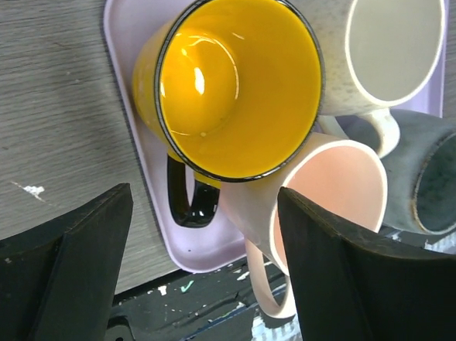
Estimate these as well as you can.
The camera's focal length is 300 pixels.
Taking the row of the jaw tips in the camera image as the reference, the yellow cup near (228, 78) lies above it.
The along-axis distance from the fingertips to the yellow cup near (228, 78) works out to 9 centimeters.
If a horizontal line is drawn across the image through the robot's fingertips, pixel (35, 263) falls below it.
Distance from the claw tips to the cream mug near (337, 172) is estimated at 11 centimeters.
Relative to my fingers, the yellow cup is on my right.
